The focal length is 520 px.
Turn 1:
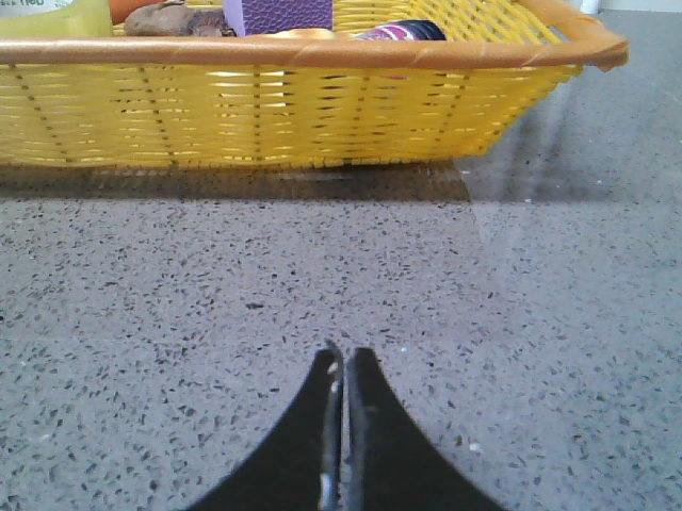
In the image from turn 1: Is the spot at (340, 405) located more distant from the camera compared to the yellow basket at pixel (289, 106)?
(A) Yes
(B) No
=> (B) No
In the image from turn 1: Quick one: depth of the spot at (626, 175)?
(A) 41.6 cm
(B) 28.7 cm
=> (B) 28.7 cm
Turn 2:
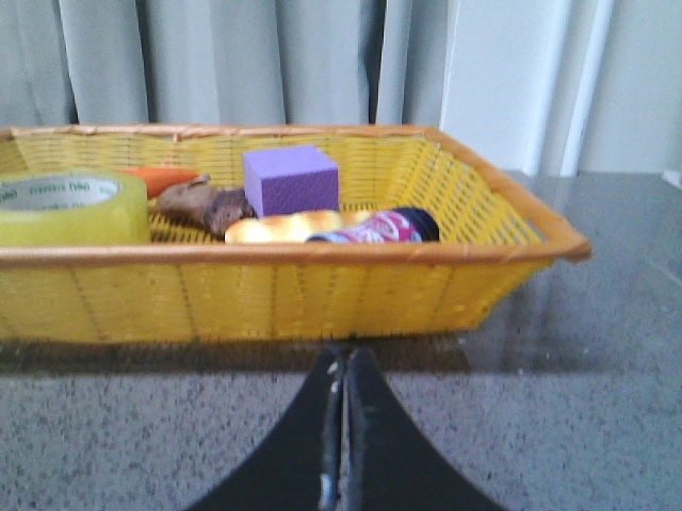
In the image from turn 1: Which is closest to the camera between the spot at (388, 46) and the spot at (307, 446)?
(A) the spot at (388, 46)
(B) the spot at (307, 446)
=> (B) the spot at (307, 446)
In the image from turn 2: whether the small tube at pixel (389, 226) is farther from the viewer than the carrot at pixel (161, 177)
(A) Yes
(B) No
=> (B) No
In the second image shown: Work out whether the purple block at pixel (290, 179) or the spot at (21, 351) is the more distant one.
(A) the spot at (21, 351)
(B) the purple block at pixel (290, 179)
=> (B) the purple block at pixel (290, 179)
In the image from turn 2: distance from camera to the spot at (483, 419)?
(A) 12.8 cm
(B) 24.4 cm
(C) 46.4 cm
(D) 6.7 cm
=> (B) 24.4 cm
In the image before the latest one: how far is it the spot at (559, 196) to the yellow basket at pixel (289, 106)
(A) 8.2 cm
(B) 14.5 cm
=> (B) 14.5 cm
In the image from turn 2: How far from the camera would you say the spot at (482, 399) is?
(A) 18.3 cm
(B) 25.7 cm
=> (B) 25.7 cm
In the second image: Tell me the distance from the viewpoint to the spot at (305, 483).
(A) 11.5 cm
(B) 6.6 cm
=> (B) 6.6 cm
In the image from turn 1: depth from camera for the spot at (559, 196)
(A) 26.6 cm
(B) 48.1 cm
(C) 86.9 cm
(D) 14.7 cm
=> (A) 26.6 cm
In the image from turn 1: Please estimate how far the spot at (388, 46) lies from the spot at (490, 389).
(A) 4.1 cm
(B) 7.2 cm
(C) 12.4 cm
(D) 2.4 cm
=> (C) 12.4 cm
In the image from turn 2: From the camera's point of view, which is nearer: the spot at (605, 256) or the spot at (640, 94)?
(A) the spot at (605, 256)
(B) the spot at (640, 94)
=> (A) the spot at (605, 256)
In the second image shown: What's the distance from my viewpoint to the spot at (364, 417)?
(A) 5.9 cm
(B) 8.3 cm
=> (B) 8.3 cm
